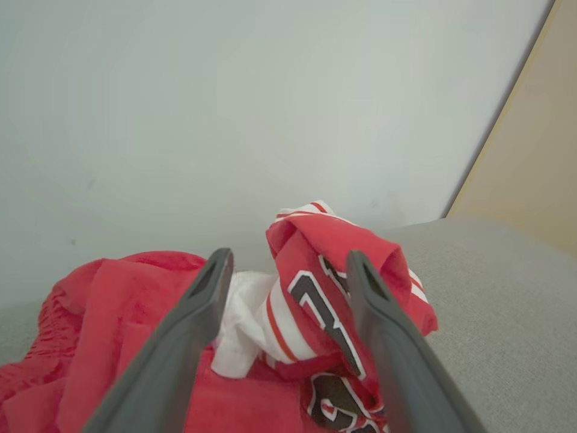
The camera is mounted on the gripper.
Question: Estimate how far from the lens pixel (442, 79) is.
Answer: I'd say 699 mm.

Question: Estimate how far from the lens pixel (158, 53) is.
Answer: I'd say 388 mm.

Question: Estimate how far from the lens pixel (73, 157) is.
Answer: I'd say 388 mm.

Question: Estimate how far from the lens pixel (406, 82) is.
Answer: I'd say 651 mm.

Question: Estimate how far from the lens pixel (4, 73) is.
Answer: I'd say 316 mm.

